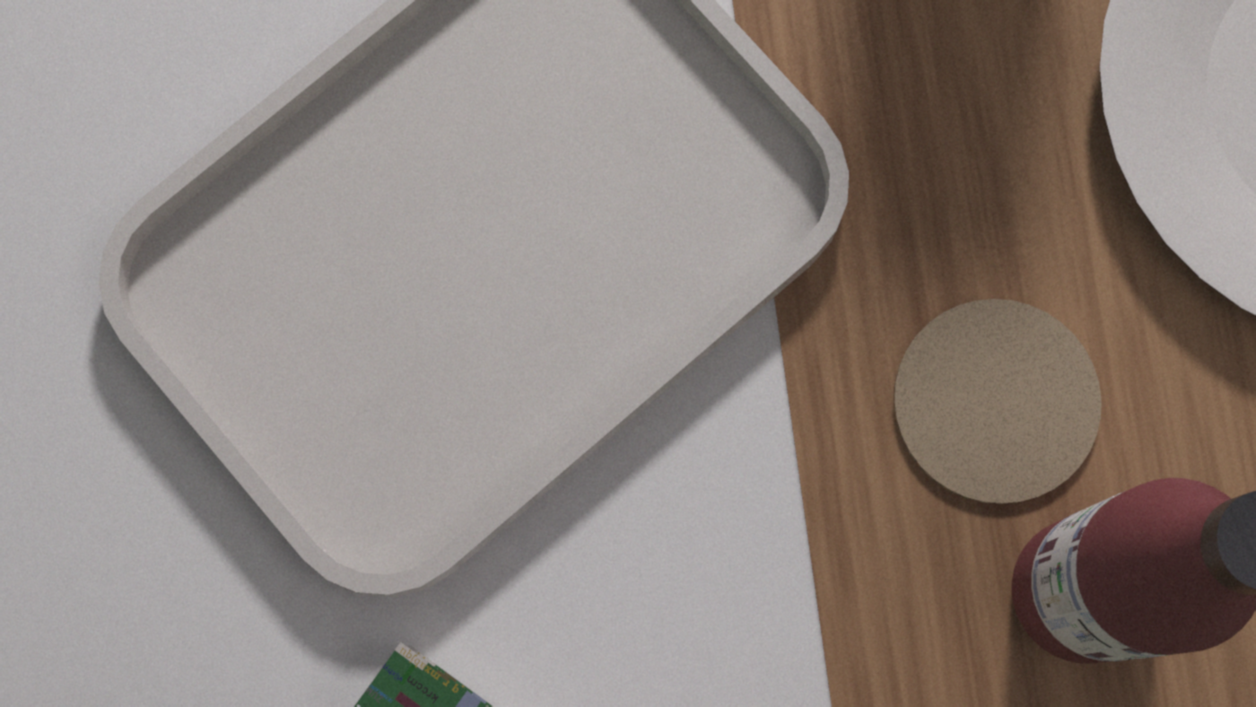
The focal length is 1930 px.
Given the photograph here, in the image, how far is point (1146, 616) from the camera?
64.2 cm

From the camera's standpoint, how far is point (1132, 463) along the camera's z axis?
2.644 feet

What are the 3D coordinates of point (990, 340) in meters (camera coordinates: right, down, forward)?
(0.153, -0.005, 0.811)

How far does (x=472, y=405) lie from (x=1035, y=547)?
0.24 metres

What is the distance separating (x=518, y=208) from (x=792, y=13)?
0.487ft

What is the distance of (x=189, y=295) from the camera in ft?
2.67

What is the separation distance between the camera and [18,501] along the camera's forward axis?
80.3 cm

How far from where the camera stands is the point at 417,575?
77.7cm

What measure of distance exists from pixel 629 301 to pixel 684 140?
75mm

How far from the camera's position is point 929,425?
31.68 inches

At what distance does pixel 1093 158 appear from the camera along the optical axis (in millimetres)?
830

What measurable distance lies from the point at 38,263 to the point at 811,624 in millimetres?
361

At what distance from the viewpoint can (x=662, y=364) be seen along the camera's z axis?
0.79m

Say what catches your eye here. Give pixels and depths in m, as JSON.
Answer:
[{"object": "coaster", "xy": [997, 401], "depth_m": 0.807}]

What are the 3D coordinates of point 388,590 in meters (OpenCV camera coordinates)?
(-0.097, 0.096, 0.776)
